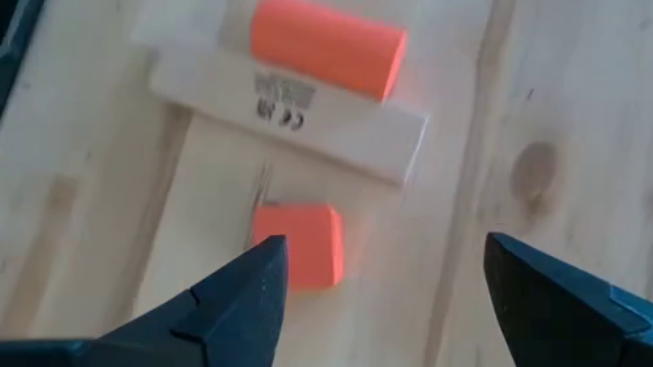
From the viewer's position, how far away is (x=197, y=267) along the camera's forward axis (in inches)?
7.65

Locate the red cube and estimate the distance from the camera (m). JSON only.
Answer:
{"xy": [299, 246], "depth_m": 0.157}

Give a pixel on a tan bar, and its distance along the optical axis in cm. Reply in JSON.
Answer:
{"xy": [287, 109], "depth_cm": 18.5}

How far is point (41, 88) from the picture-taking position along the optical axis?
0.217m

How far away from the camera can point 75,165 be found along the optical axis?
0.687ft

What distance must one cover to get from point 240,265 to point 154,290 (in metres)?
0.128

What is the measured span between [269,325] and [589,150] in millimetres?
159

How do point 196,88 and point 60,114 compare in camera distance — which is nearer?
point 196,88

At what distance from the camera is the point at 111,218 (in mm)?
203

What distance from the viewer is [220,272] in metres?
0.085

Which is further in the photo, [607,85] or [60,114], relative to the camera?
[60,114]

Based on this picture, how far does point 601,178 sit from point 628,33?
0.068m

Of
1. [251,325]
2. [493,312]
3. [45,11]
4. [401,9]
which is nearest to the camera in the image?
[251,325]

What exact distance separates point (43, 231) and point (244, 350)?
0.177 m

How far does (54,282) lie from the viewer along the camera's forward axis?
20.3cm

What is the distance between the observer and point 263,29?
18.0 centimetres

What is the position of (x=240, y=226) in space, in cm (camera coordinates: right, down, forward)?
(-3.8, 1.9, 19.4)

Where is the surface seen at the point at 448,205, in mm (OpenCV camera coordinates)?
(53, 10, 182)

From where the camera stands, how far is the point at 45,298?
20.3 cm

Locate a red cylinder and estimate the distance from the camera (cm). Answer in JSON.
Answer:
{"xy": [328, 43], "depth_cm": 17.5}
